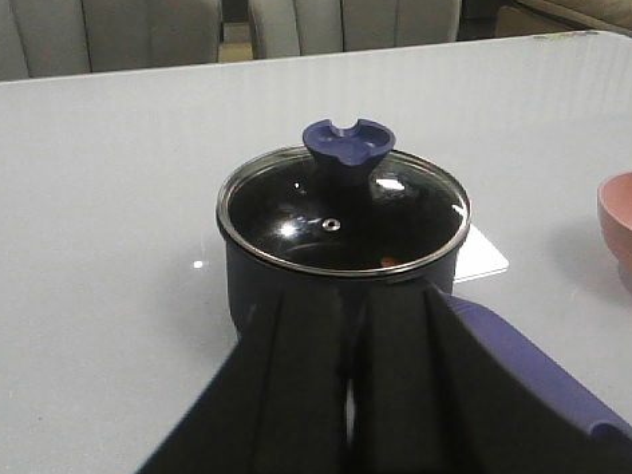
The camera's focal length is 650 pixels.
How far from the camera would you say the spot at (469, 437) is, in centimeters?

7.2 cm from the camera.

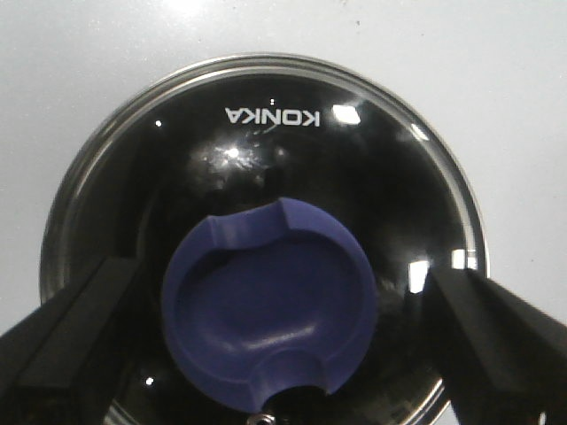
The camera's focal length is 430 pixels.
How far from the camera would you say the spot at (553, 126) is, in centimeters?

26.5 cm from the camera.

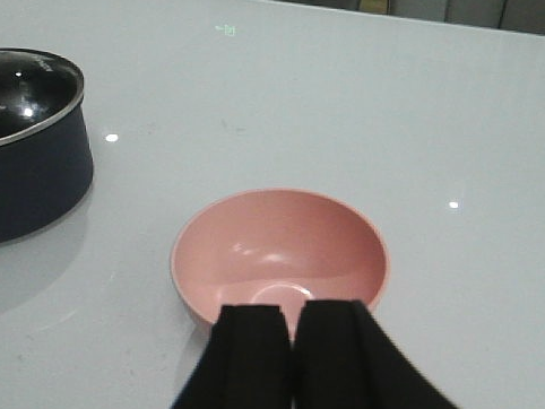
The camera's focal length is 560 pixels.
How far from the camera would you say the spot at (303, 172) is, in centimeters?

51.5 cm from the camera.

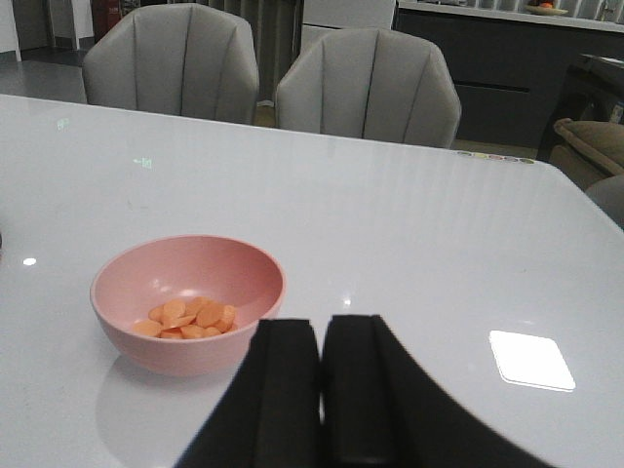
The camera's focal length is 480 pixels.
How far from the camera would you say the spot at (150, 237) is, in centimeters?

51.3 cm from the camera.

